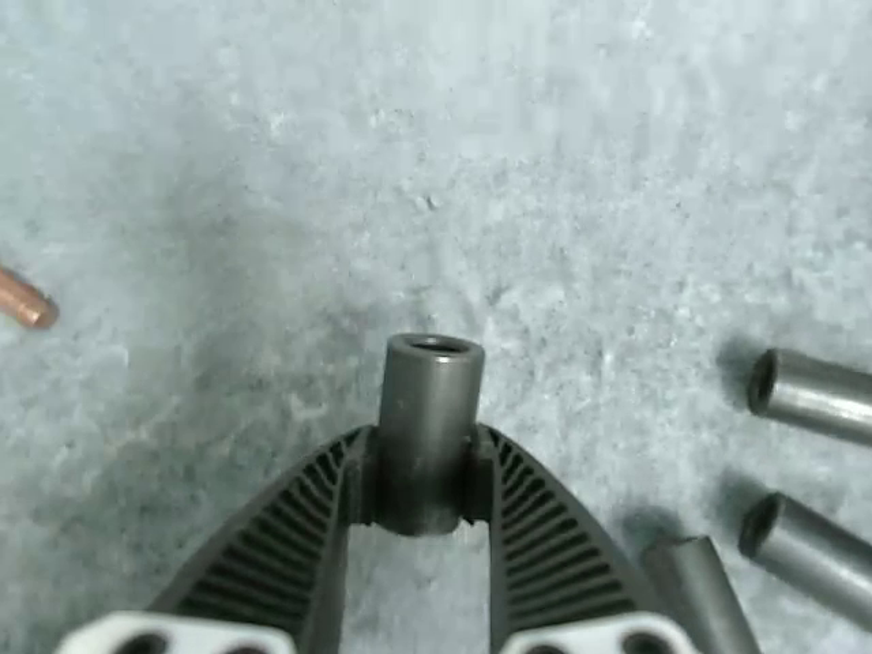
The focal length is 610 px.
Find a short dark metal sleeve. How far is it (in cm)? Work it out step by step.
Location: (431, 387)
Edge pixels: (377, 429), (469, 441)
Apparent size = sqrt((469 - 377)^2 + (441 - 429)^2) = 93 px
Actual size ≈ 1.7 cm
Distance from the camera = focal length * actual size / apparent size = 610 * 1.7 / 93 = 11.2 cm
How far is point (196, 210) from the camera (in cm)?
19.3
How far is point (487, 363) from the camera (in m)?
0.169
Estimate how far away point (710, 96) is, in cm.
19.4
